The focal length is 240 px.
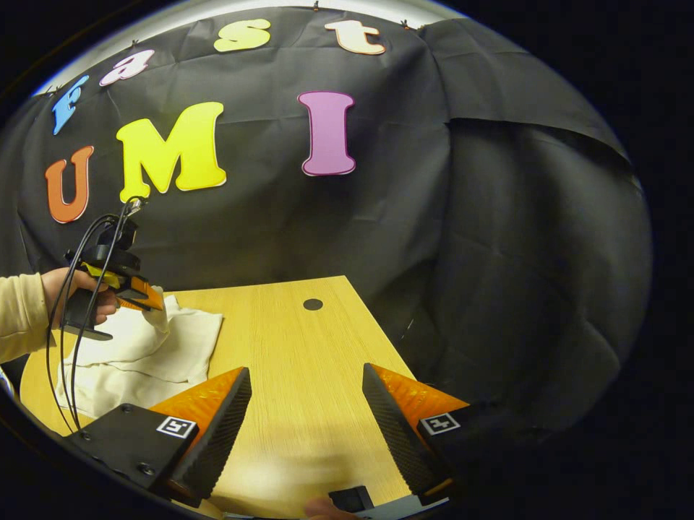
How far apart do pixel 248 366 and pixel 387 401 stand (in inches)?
16.76

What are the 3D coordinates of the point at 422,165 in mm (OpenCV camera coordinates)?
(284, -382, 745)

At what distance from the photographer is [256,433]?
259mm

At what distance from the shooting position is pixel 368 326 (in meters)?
0.586

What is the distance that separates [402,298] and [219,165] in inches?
35.94

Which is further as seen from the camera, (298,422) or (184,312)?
(184,312)

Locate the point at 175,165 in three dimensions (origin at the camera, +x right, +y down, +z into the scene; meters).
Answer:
(-0.481, -0.326, 0.487)

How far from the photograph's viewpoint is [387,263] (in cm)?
89.1

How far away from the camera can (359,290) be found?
92.0 cm

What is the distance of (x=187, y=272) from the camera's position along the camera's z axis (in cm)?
64.8

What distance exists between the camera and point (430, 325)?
88.7 cm

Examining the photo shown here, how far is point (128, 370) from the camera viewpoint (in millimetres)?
275

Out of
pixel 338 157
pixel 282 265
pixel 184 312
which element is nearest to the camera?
pixel 184 312

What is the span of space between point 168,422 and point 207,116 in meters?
0.757

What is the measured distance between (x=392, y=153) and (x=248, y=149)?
1.500 feet

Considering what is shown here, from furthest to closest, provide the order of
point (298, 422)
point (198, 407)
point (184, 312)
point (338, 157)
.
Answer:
1. point (338, 157)
2. point (184, 312)
3. point (298, 422)
4. point (198, 407)

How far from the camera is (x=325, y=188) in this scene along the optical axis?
690 millimetres

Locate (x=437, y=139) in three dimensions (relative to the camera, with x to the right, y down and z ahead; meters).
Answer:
(0.351, -0.493, 0.705)

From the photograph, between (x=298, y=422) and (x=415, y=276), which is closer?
(x=298, y=422)

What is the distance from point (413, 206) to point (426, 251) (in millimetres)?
215

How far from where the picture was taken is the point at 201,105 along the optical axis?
0.432 m

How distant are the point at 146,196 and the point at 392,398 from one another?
2.605 feet

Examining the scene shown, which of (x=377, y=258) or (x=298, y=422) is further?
(x=377, y=258)
